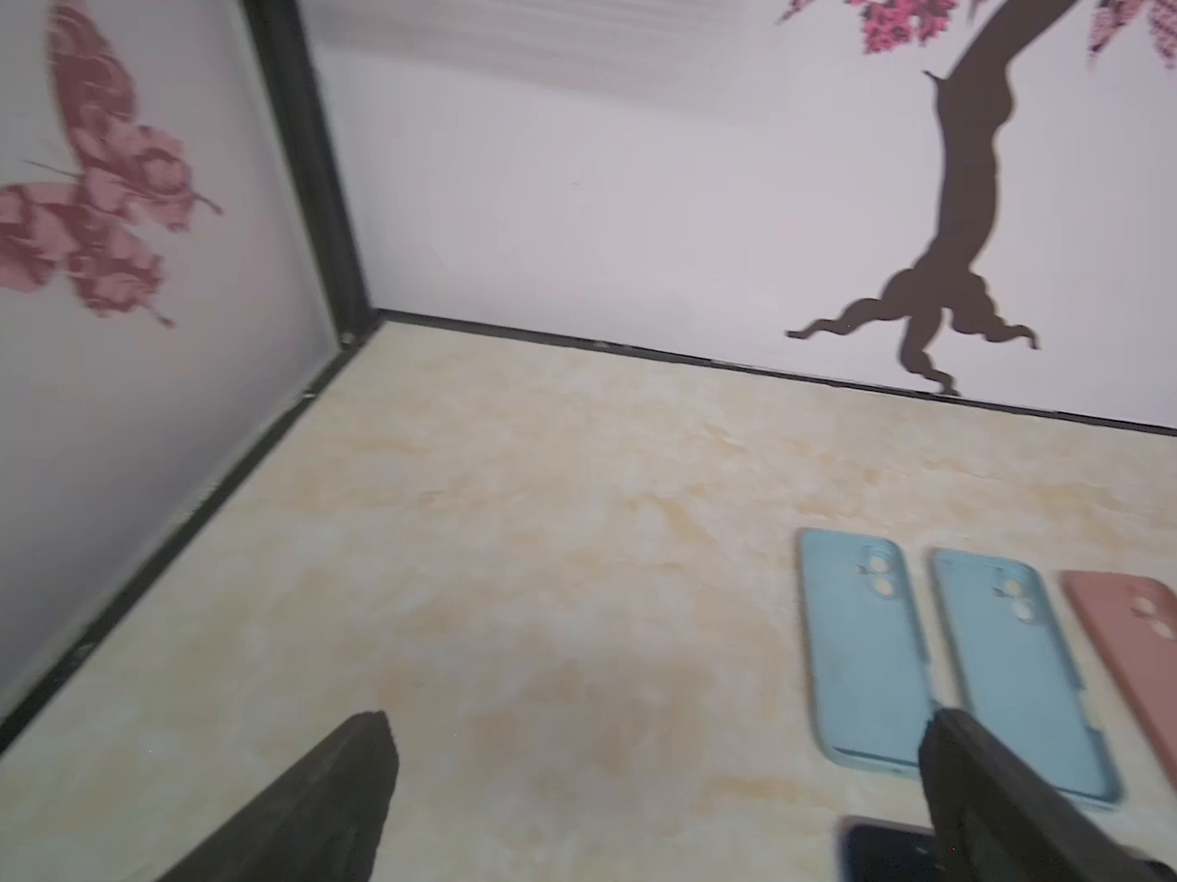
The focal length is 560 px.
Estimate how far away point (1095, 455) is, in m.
0.520
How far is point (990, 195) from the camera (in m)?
0.500
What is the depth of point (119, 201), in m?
0.360
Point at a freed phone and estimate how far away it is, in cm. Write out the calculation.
Location: (874, 706)
Endpoints: (858, 535), (879, 770)
Size in pixels = √((879 − 858)² + (770 − 535)²) = 236 px
Real size ≈ 15.0 cm
Distance from the camera = focal length × real size ÷ size in pixels = 560 × 15.0 ÷ 236 = 35.6 cm
